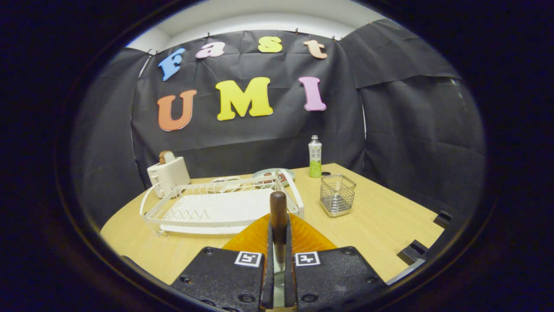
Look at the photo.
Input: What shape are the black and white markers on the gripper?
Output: They are square.
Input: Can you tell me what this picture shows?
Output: A gripper with orange fingers is over a pale wooden table that holds a white rack, a mesh container, a bottle and a white toaster, with colourful letters on black cloth behind.
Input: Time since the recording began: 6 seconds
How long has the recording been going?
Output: It has been going for 6 seconds.
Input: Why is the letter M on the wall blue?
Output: The letter M isn't blue, it's yellow.
Input: I'm wondering how far the white toaster @ x=168, y=175 is from the green-labelled bottle @ x=314, y=157. Roughly is fine.
Output: 63cm
